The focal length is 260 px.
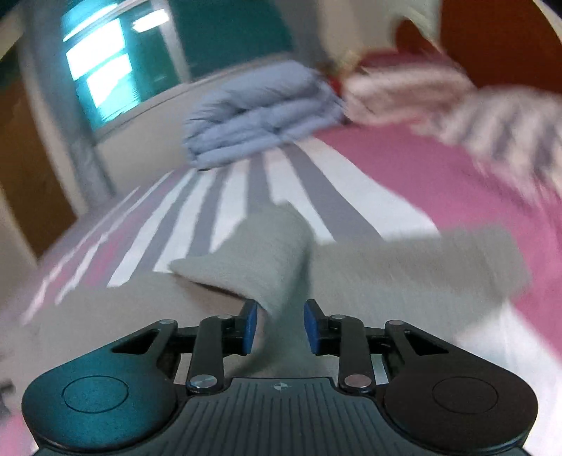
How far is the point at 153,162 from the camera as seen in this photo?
1.589 metres

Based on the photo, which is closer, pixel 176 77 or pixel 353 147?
pixel 353 147

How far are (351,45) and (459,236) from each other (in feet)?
6.044

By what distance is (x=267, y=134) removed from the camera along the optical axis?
784 millimetres

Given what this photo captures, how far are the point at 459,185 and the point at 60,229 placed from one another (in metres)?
2.483

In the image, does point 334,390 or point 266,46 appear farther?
point 266,46

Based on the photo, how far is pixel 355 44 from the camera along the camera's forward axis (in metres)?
1.397

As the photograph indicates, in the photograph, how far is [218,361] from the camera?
0.210 feet

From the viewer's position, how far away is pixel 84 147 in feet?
4.371

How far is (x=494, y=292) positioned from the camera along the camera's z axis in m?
0.159

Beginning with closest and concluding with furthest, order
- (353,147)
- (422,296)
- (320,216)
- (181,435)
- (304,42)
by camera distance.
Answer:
(181,435), (422,296), (320,216), (353,147), (304,42)

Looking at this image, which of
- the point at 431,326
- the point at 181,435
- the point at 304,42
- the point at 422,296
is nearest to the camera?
the point at 181,435

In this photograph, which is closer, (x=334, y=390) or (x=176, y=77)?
(x=334, y=390)

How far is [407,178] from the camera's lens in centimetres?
38.4

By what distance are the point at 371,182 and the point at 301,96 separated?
0.499 metres

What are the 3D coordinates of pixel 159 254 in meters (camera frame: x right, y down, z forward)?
(-0.211, 0.022, 0.416)

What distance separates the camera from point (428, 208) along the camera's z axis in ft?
0.994

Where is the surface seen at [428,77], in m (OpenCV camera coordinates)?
(0.491, -0.550, 0.642)

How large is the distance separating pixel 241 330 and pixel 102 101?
82.17 inches

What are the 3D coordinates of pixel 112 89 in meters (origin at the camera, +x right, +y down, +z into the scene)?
(-1.209, -1.090, 1.335)

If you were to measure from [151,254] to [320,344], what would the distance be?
0.422 meters

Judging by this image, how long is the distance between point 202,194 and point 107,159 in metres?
1.469

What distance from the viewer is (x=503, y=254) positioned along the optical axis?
0.169 metres
